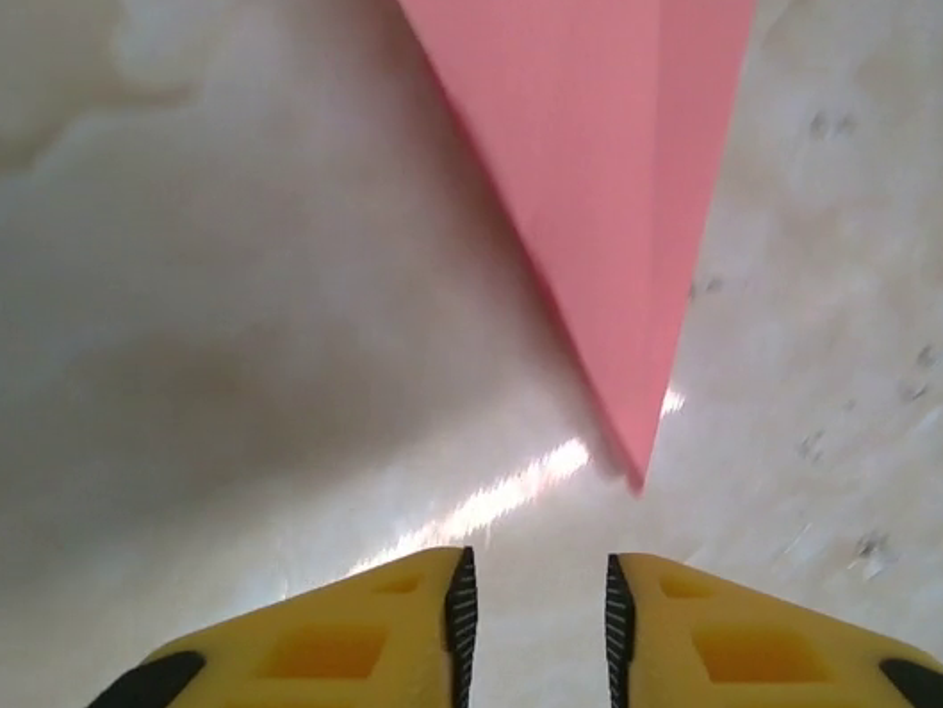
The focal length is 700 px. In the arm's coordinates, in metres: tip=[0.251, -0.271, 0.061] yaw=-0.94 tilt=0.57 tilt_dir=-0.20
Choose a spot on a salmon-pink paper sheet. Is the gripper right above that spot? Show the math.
Salmon-pink paper sheet: at (582, 20)
Where the gripper would land: (436, 484)
Gap right in the image ≈ 0.029 m
Gap up in the image ≈ 0.091 m
Image right, in the arm's axes = (cos(yaw), sin(yaw)) = (cos(-0.94), sin(-0.94)) = (0.590, -0.808)
Image up, in the arm's axes = (-sin(yaw), cos(yaw)) = (0.808, 0.590)
Move = gap right × image right + gap up × image up = 0.029 × (0.590, -0.808) + 0.091 × (0.808, 0.590) = (0.091, 0.030) m
Goal = tip + move = (0.251, -0.271) + (0.091, 0.030) = (0.342, -0.241) m
Distance to move = √(0.091² + 0.030²) = 0.096 m
Lined up (within 0.02 m)? 0.096 ≥ 0.02, so no
